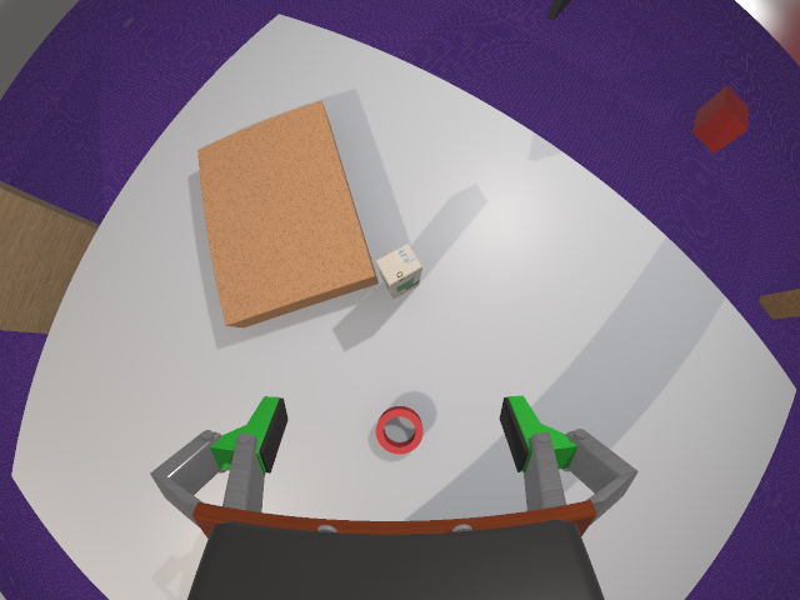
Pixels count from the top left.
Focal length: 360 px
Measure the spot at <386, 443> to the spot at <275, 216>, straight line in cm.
25cm
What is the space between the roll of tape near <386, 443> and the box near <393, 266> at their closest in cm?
11cm
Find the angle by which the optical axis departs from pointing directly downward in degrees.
7 deg
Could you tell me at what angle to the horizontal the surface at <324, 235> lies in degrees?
0 deg
